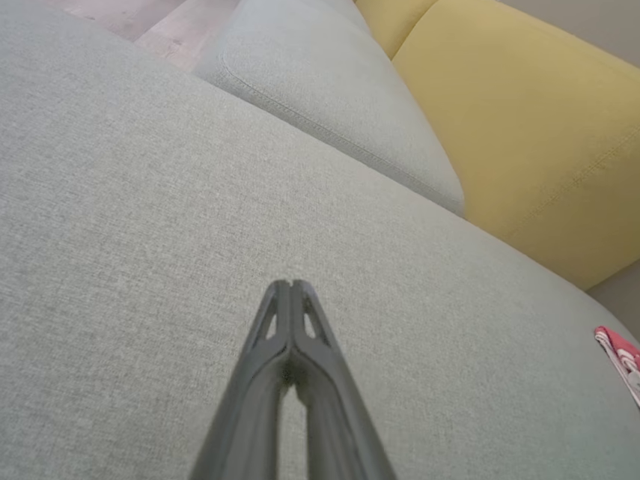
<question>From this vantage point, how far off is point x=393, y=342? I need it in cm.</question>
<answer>25.1 centimetres</answer>
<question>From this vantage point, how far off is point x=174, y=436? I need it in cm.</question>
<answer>14.6 centimetres</answer>
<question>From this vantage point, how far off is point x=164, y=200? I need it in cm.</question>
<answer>22.5 centimetres</answer>
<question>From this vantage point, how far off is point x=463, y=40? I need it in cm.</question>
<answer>112.4 centimetres</answer>
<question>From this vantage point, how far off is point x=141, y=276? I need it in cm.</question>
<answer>18.2 centimetres</answer>
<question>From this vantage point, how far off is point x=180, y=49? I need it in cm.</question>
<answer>134.3 centimetres</answer>
